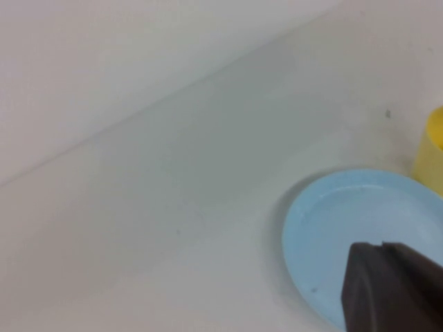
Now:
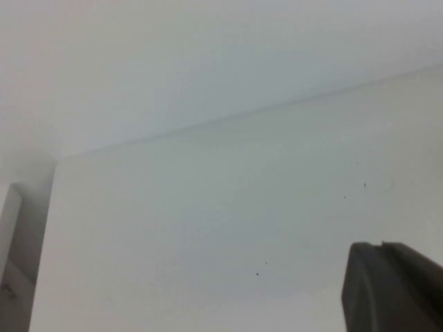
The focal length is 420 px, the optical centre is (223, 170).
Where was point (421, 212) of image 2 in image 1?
[246, 265]
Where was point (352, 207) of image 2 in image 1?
[184, 276]
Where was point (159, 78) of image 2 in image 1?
out of view
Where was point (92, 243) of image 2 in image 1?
out of view
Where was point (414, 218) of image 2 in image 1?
[242, 274]
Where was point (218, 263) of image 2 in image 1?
out of view
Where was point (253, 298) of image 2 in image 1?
out of view
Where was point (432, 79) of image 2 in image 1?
[233, 111]
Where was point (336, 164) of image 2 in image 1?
[161, 226]
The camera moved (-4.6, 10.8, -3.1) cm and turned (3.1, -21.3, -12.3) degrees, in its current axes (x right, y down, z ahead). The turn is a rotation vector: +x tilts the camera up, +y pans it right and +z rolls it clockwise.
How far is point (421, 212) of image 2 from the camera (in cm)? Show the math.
Same point in image 1: (246, 265)
Lens distortion: small
Corrected for the turn = (246, 265) rotated by (-3.1, 21.3, 12.3) degrees = (387, 320)
Parallax in y = 320 − 212 = 108 px
Pixels from centre = 320 − 170 = 150 px
Depth = (focal length × move down − pixels from centre × move ahead) ÷ parallax = (420 × 10.8 − 150 × (-3.1)) ÷ 108 = (4536 − (-465)) ÷ 108 = 5001 ÷ 108 = 46.3 cm
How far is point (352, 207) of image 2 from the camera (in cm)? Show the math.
Same point in image 1: (184, 276)
Lens distortion: small
Corrected for the turn = (184, 276) rotated by (-3.1, 21.3, 12.3) degrees = (317, 310)
Parallax in y = 310 − 207 = 103 px
Pixels from centre = 310 − 170 = 140 px
Depth = (focal length × move down − pixels from centre × move ahead) ÷ parallax = (420 × 10.8 − 140 × (-3.1)) ÷ 103 = (4536 − (-434)) ÷ 103 = 4970 ÷ 103 = 48.3 cm
